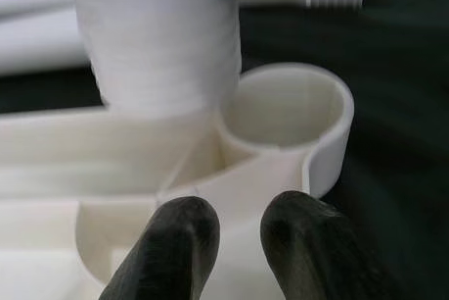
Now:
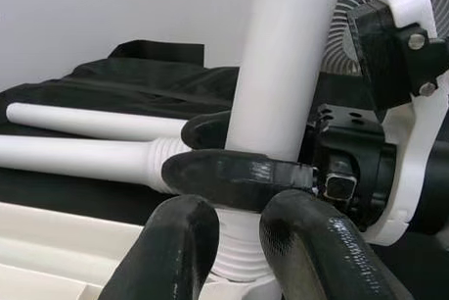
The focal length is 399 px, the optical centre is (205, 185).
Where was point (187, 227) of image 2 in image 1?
on the gripper
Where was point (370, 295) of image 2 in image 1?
on the gripper
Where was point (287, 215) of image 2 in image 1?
on the gripper
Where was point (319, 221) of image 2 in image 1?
on the gripper
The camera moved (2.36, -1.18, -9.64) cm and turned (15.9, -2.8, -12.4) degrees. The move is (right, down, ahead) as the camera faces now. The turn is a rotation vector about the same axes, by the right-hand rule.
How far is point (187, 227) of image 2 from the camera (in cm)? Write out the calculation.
Same point in image 1: it moves with the camera, so can't triangulate
Depth ≈ 8.0 cm
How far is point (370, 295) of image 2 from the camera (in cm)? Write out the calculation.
Same point in image 1: it moves with the camera, so can't triangulate
Depth ≈ 6.0 cm
